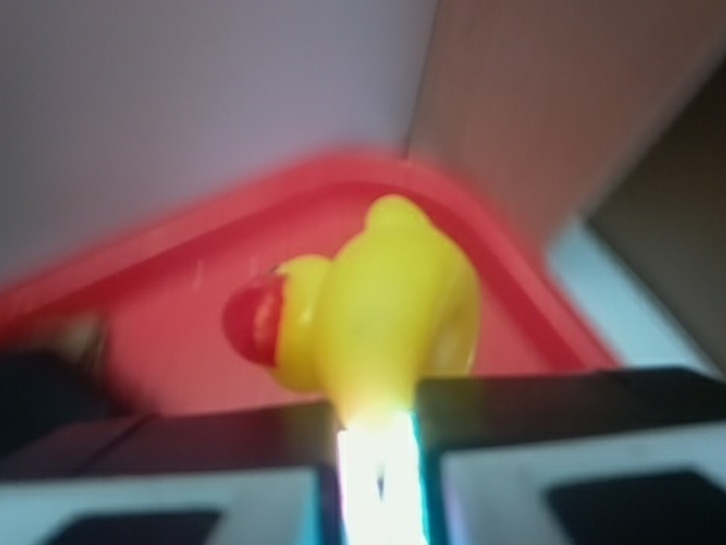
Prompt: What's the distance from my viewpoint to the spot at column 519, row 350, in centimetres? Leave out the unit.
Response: 17.4

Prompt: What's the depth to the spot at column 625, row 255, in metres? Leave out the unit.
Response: 0.195

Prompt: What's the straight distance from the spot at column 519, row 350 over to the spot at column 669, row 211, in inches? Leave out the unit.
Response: 2.9

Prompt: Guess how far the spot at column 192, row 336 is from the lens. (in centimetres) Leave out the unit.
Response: 16.3

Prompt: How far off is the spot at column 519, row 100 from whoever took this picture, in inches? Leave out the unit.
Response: 5.7

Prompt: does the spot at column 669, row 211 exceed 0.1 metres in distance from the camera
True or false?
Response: true

